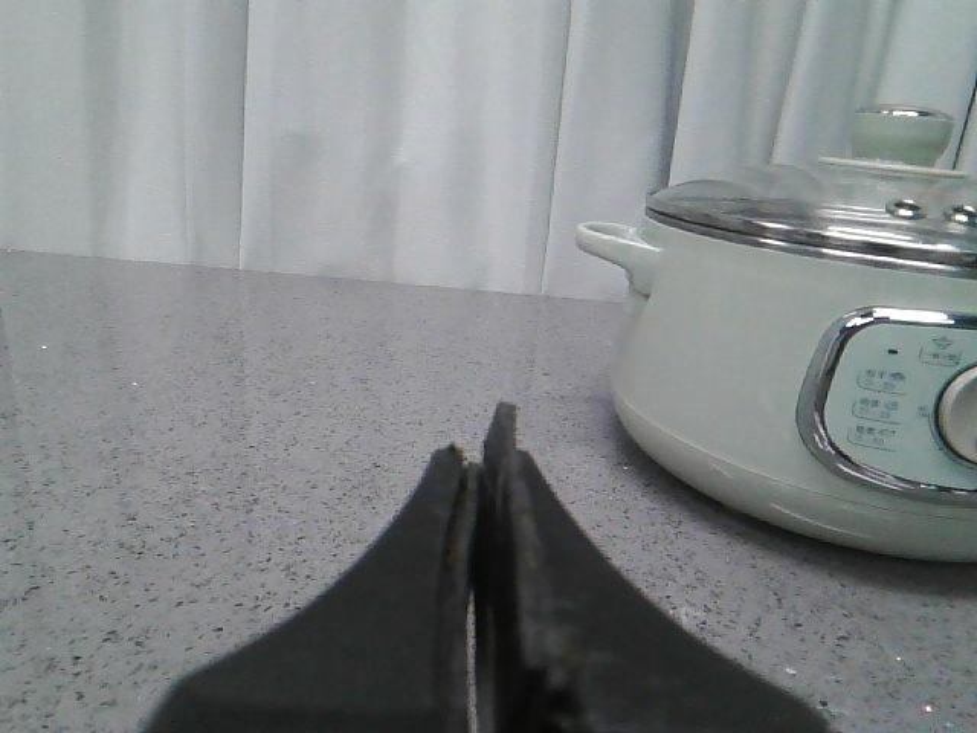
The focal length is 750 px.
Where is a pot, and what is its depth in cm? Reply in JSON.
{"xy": [811, 367], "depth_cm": 30.3}
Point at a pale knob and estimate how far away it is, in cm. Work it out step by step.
Position in the image: (901, 133)
Edges: (898, 164), (905, 108)
Size in pixels = √((905 - 898)² + (164 - 108)²) = 56 px
Physical size ≈ 2.6 cm
Distance from the camera = focal length · physical size / size in pixels = 750 · 2.6 / 56 = 34.8 cm
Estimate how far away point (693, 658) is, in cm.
6.5
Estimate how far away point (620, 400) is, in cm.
40.1
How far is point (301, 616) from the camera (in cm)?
7.0
